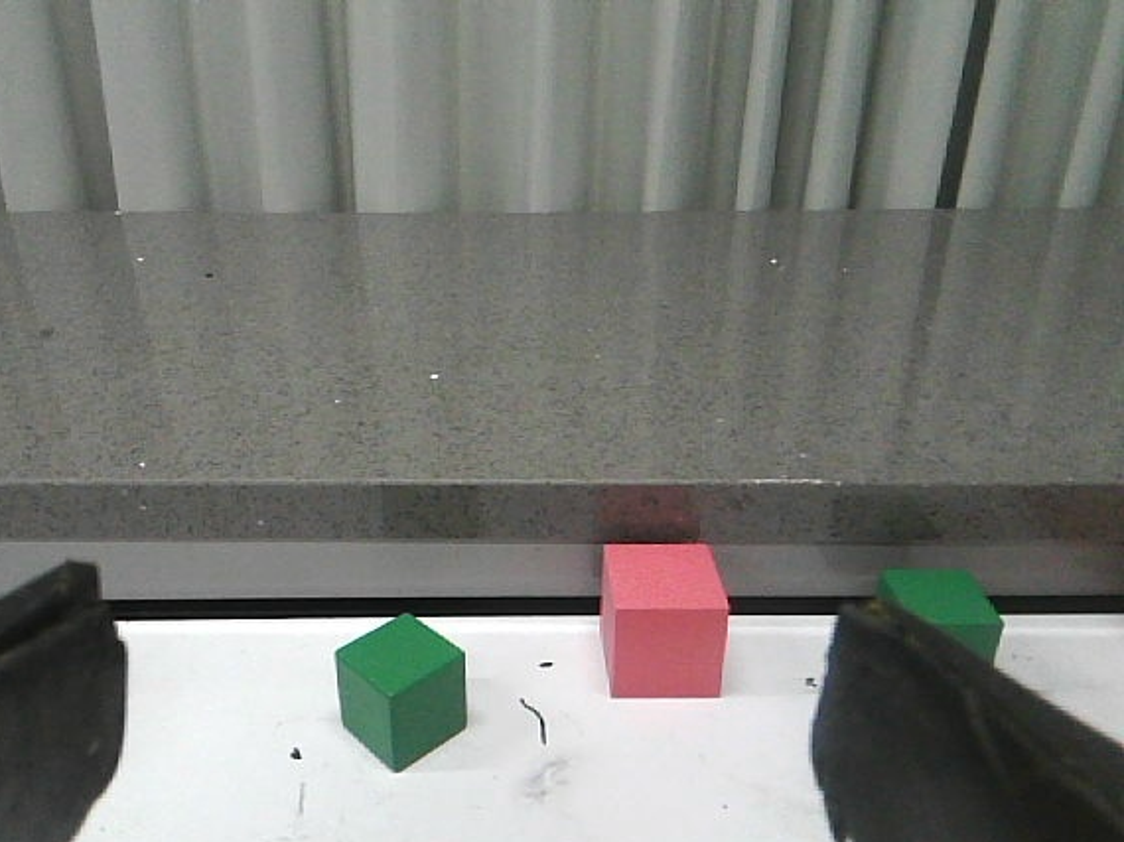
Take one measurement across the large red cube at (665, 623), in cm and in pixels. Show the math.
Physical span: about 8.2 cm
Endpoints: (665, 545), (665, 697)
Apparent span = 697 - 545 = 152 px
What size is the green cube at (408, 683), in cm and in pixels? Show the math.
Physical span: about 7.1 cm
Endpoints: (346, 724), (460, 651)
Apparent span = sqrt((460 - 346)^2 + (724 - 651)^2) = 135 px
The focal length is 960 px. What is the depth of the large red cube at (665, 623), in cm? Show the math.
Depth = focal length * physical span / apparent span = 960 * 8.2 / 152 = 51.8 cm
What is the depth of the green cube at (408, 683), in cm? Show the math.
Depth = focal length * physical span / apparent span = 960 * 7.1 / 135 = 50.5 cm
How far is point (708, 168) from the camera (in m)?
1.108
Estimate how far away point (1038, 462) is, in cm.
56.2
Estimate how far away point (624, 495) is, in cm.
55.0
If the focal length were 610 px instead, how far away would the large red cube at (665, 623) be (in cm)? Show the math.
Depth = focal length * physical span / apparent span = 610 * 8.2 / 152 = 32.9 cm
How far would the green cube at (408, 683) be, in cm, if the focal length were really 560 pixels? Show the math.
Depth = focal length * physical span / apparent span = 560 * 7.1 / 135 = 29.5 cm
